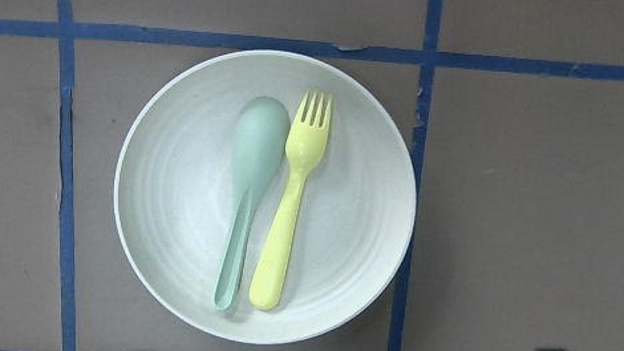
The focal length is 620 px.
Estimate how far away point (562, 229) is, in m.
0.44
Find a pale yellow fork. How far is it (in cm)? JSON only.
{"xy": [290, 221], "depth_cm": 42.3}
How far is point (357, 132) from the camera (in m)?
0.42
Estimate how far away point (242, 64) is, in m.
0.40
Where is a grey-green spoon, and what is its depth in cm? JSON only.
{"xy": [243, 185], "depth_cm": 41.3}
